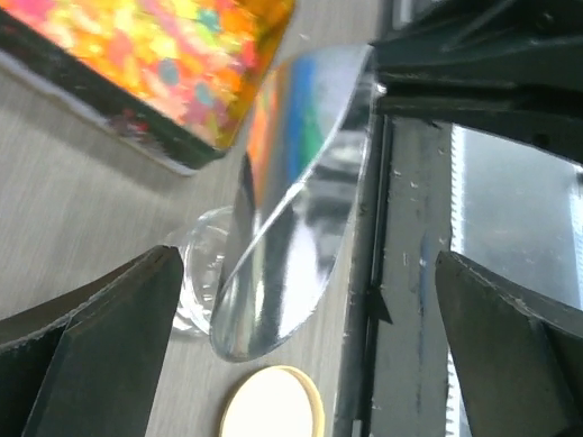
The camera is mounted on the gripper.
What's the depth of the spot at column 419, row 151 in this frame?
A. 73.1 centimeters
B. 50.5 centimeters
B
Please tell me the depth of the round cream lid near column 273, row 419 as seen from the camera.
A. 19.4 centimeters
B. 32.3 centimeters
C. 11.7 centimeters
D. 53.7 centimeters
B
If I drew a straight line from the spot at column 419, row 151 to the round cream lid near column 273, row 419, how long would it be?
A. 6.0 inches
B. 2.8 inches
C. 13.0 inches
C
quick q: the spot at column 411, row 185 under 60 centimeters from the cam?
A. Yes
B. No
A
